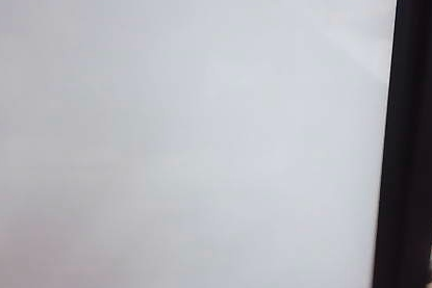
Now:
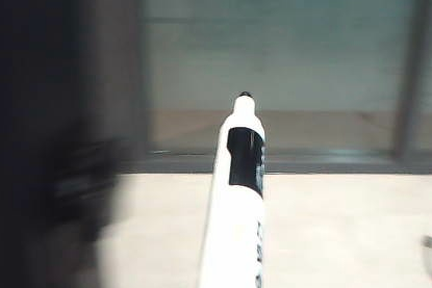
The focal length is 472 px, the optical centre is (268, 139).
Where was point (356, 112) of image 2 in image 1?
hidden
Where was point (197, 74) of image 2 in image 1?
hidden
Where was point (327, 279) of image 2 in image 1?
out of view
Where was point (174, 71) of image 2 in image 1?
hidden
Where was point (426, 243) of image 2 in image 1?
out of view
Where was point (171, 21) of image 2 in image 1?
hidden
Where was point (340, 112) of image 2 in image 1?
hidden
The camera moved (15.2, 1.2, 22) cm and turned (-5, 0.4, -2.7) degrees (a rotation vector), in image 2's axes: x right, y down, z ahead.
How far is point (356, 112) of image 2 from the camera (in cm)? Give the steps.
Same point in image 1: hidden, so can't triangulate
Depth by eye ≈ 176.8 cm
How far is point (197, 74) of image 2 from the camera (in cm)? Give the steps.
Same point in image 1: hidden, so can't triangulate
Depth by eye ≈ 163.1 cm
